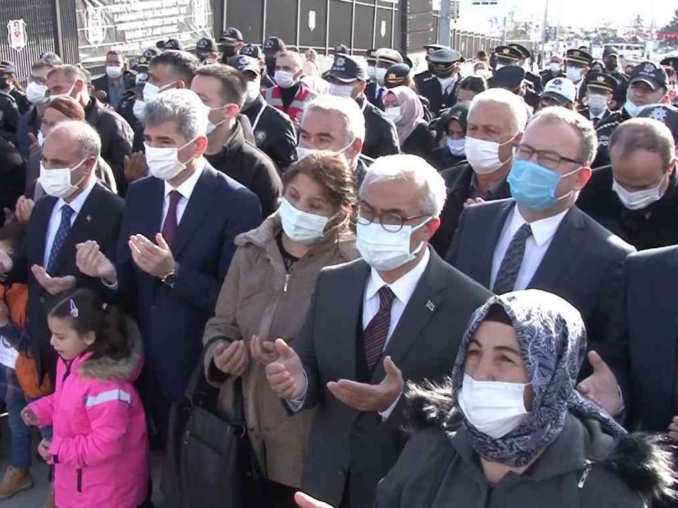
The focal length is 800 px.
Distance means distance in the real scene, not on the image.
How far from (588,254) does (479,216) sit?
0.49 m

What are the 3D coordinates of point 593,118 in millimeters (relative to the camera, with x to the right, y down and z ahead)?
(2651, -1420, 8686)

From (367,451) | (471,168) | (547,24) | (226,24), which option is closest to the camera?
(367,451)

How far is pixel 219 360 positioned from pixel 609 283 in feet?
4.79

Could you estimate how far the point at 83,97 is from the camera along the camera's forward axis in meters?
6.18

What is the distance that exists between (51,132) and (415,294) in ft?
7.27

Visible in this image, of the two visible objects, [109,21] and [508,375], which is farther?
[109,21]

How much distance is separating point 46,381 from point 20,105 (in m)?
6.04

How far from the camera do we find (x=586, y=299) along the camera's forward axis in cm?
298

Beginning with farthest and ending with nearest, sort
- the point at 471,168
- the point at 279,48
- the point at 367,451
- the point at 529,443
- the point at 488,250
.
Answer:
the point at 279,48 → the point at 471,168 → the point at 488,250 → the point at 367,451 → the point at 529,443

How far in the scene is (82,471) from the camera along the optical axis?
134 inches

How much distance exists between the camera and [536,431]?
6.00 ft

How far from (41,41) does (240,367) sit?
14894mm

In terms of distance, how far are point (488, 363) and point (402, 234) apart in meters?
0.82

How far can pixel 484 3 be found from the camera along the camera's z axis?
52.4ft

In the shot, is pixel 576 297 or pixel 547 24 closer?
pixel 576 297

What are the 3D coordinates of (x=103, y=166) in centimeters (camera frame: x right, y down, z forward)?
(-138, -51, 458)

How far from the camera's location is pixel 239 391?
10.6 ft

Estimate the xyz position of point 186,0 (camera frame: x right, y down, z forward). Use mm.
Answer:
(-3806, -6337, 19847)

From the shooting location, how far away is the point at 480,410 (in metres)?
1.88

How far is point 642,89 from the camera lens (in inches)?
310

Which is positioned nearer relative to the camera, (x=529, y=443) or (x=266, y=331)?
(x=529, y=443)

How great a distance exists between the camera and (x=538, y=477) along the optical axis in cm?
182
